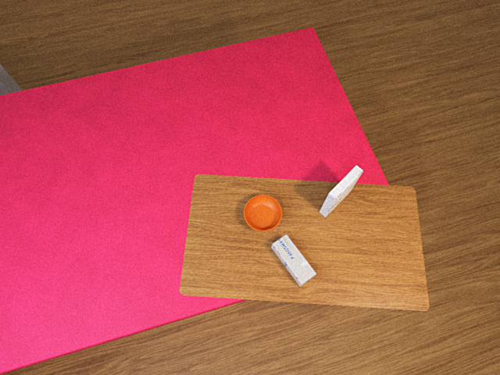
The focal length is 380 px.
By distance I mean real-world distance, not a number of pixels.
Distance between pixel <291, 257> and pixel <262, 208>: 5.9 in
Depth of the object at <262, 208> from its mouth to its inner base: 1.0 in
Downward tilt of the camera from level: 66°
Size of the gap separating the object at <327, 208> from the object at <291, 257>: 4.4 in
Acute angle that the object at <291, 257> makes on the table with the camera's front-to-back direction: 36°
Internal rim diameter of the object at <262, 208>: 3.6 in
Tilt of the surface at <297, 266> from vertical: 90°
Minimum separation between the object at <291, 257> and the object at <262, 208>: 1.2 in
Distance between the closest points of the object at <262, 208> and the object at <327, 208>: 3.9 in
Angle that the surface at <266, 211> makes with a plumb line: 90°
